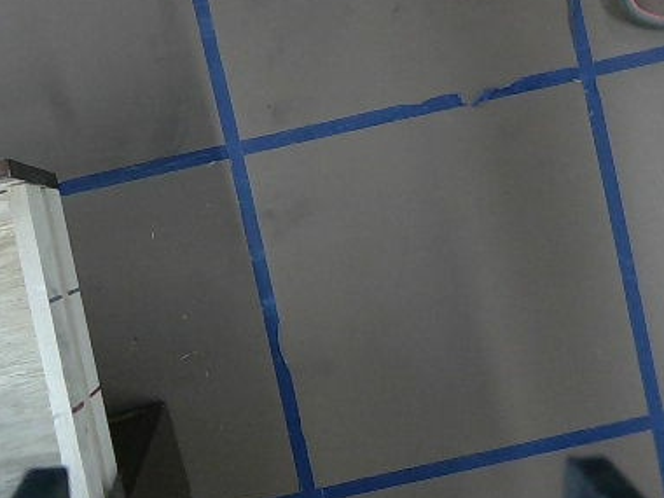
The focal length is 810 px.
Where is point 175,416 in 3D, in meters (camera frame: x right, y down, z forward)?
(-0.105, 0.113, 0.548)

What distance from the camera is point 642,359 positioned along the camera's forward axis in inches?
22.60

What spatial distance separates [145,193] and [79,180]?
45mm

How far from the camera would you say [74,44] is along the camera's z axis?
51.5 cm

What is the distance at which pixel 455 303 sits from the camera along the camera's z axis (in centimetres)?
55.8

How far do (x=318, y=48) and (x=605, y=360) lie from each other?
28.4 cm

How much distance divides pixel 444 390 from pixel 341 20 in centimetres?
25.7

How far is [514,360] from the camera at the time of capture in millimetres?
566

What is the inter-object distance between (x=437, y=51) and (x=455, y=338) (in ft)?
0.628

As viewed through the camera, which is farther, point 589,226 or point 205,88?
point 589,226

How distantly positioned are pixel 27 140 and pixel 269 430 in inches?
9.96

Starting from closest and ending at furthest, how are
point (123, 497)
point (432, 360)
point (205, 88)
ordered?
point (123, 497), point (205, 88), point (432, 360)

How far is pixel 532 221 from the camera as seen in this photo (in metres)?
0.557

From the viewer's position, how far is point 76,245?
529 mm

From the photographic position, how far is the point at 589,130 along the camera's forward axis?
0.554 metres

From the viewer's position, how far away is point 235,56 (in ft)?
1.725

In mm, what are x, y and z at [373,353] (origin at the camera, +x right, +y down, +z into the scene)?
(27, 70, 556)

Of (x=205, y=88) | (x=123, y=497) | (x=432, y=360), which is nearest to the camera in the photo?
(x=123, y=497)

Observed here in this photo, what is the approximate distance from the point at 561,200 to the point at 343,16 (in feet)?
0.622

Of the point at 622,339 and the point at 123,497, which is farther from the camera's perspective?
the point at 622,339

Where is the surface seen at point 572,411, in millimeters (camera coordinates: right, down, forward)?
(160, 108, 573)

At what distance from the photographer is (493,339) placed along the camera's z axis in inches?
22.16
